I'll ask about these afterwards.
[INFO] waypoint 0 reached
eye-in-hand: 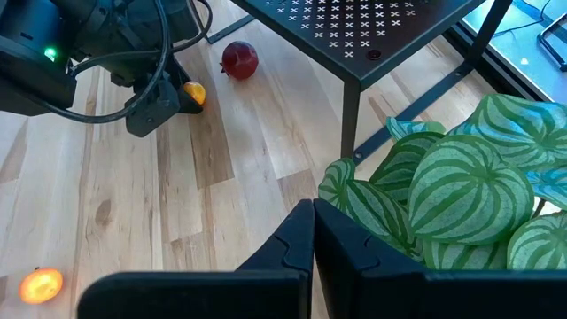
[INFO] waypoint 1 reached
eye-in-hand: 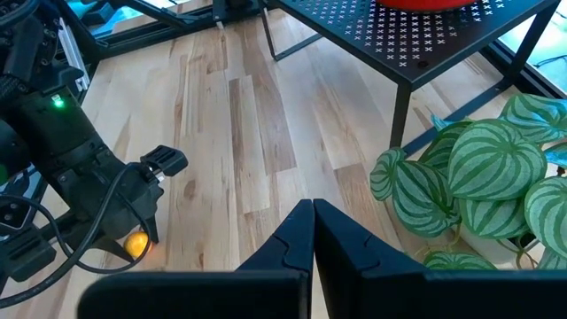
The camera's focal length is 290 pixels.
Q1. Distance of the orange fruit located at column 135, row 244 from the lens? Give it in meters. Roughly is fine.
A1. 0.33 m.

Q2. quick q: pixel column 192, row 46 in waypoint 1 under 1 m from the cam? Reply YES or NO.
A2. YES.

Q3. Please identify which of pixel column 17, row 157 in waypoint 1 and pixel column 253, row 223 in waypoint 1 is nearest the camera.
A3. Pixel column 17, row 157 in waypoint 1.

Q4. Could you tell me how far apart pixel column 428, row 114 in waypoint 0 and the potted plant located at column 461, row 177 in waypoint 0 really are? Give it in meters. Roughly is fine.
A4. 0.21 m.

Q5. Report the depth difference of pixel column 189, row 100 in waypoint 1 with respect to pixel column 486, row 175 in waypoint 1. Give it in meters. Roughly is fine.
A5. 0.32 m.

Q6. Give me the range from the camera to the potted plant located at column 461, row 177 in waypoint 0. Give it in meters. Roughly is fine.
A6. 0.15 m.

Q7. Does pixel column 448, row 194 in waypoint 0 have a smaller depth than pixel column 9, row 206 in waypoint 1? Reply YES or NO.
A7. YES.

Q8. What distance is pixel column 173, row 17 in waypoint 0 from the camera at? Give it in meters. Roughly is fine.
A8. 0.28 m.

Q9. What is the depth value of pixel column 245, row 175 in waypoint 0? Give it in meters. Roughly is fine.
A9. 0.32 m.

